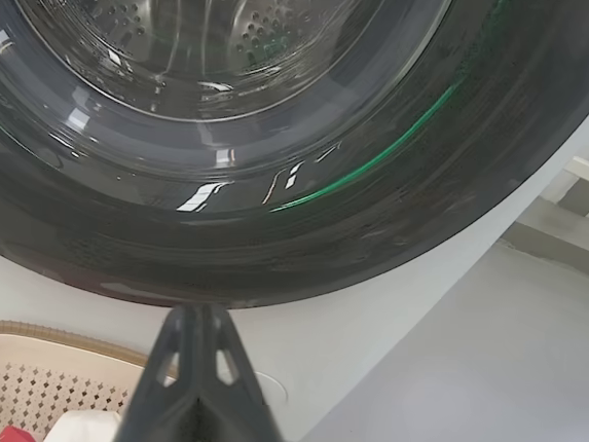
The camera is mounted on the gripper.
1. Which is closer to where the photo was taken from, the surface at (223, 110) or the surface at (0, 65)?
the surface at (0, 65)
2. Is it the surface at (197, 38) or the surface at (474, 48) that's farther from the camera?
the surface at (197, 38)
3. What's the distance from my viewpoint to the surface at (154, 205)? A rough figure will do.
around 338 mm
4. What's the z-distance of the surface at (106, 32) from the camera? A rough figure will do.
around 332 mm
5. If I drew a straight line from the surface at (106, 32) to the surface at (223, 110), how long would it be? A rough figure will do.
around 98 mm
6. Report the depth value at the surface at (479, 78). A rough figure will do.
around 301 mm
7. Report the point-to-point distance between the surface at (197, 38) and the surface at (474, 48). A rough figure will do.
around 172 mm
